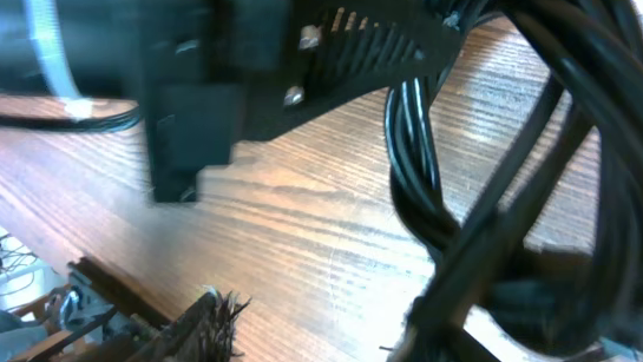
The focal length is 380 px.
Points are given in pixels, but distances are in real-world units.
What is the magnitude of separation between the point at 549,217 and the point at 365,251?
109 millimetres

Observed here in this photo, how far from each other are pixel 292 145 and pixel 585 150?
168mm

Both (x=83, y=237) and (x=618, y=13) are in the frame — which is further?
(x=83, y=237)

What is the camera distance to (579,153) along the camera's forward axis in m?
0.175

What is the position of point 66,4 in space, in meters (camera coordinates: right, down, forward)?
(-0.053, -0.037, 0.079)

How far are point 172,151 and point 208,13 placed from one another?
0.034 m

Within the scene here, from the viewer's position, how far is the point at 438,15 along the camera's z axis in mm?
123

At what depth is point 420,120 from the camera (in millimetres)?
153

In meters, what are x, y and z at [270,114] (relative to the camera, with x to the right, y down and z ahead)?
(-0.016, -0.020, 0.118)

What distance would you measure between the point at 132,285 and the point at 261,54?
1.388 feet

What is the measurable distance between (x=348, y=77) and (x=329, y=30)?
0.070 feet

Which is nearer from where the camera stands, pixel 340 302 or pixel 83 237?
pixel 340 302

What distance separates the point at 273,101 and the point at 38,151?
1.617 feet

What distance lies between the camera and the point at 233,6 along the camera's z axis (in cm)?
7.0

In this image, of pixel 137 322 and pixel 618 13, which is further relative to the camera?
pixel 137 322

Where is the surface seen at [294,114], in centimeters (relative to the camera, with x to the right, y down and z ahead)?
(-0.9, -2.1, 12.4)

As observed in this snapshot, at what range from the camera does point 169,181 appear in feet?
0.311

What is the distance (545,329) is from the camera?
0.110 metres

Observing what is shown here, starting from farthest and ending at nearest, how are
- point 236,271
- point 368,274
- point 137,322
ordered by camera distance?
point 137,322
point 236,271
point 368,274

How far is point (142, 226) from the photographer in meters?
0.386

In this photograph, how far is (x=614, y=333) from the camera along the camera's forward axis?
10.0cm

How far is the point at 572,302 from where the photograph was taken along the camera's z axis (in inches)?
4.04

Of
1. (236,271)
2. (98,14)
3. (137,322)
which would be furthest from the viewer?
(137,322)
